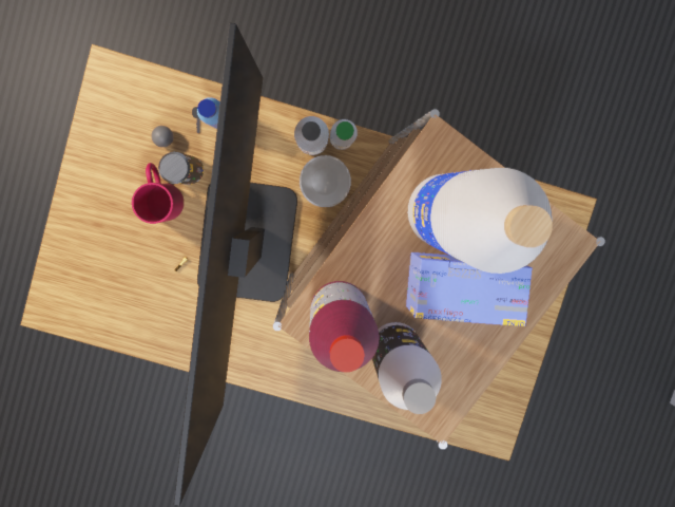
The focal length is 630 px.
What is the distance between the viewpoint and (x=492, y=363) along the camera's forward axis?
0.78m

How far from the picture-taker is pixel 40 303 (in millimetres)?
1203

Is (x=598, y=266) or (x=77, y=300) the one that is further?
(x=598, y=266)

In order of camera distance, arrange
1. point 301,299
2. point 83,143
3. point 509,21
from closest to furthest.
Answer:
point 301,299 < point 83,143 < point 509,21

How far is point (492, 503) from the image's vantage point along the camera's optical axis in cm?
191.0

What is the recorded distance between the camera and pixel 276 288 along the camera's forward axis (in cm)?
120.3

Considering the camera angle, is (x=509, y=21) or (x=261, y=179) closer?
(x=261, y=179)

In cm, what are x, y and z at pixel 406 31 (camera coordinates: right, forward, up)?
(19.2, 175.9, 61.7)

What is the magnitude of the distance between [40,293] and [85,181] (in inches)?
9.08

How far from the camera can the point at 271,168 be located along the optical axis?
1.19 meters

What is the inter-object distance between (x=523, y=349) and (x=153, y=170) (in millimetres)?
781

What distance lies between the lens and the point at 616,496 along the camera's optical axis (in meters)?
1.92

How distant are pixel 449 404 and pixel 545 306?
0.17m

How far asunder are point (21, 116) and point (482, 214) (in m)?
1.64

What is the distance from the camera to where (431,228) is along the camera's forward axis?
0.61m

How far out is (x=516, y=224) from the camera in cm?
44.9

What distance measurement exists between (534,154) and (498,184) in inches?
54.87

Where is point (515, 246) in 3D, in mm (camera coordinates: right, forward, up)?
(134, 478, 5)

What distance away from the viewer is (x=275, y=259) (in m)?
1.20

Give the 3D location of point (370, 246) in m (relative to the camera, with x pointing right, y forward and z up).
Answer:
(0.040, 0.760, 0.008)

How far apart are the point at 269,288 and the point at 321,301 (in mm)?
546

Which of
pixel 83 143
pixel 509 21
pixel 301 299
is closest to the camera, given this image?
pixel 301 299
